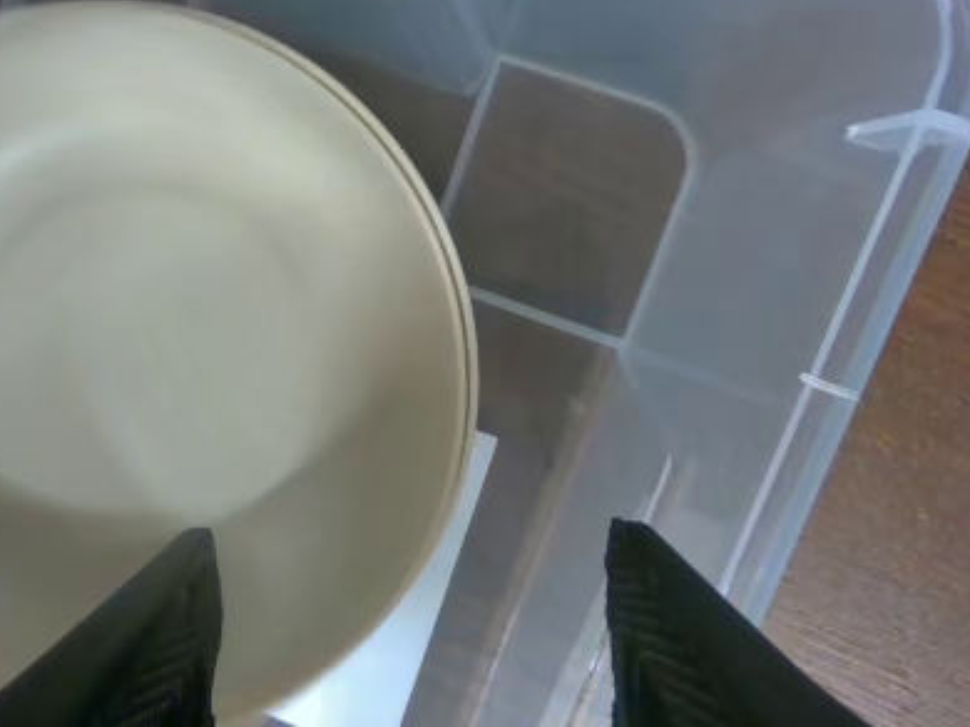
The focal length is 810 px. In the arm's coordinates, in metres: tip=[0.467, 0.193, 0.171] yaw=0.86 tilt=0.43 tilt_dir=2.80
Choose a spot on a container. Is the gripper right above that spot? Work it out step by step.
Container: at (625, 75)
Going straight down, the gripper lands at: (467, 398)
Gap right in the picture ≈ 0.045 m
Gap up in the picture ≈ 0.093 m
Picture right, in the arm's axes = (cos(yaw), sin(yaw)) = (cos(0.86), sin(0.86)) = (0.652, 0.758)
Picture up, in the arm's axes = (-sin(yaw), cos(yaw)) = (-0.758, 0.652)
Move = gap right · picture right + gap up · picture up = 0.045 · (0.652, 0.758) + 0.093 · (-0.758, 0.652) = (-0.041, 0.095) m
New position = tip + move = (0.467, 0.193) + (-0.041, 0.095) = (0.426, 0.288) m
Distance to move = √((-0.041)² + 0.095²) = 0.103 m
Lined up (within 0.02 m)? 0.103 ≥ 0.02, so no
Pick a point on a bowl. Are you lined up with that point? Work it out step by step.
Bowl: at (98, 317)
Going straight down, the gripper lands at: (467, 398)
Gap right in the picture ≈ -0.126 m
Gap up in the picture ≈ 0.016 m
Picture right, in the arm's axes = (cos(yaw), sin(yaw)) = (cos(0.86), sin(0.86)) = (0.652, 0.758)
Picture up, in the arm's axes = (-sin(yaw), cos(yaw)) = (-0.758, 0.652)
Move = gap right · picture right + gap up · picture up = -0.126 · (0.652, 0.758) + 0.016 · (-0.758, 0.652) = (-0.094, -0.085) m
New position = tip + move = (0.467, 0.193) + (-0.094, -0.085) = (0.373, 0.108) m
Distance to move = √((-0.094)² + (-0.085)²) = 0.127 m
Lined up (within 0.02 m)? 0.127 ≥ 0.02, so no
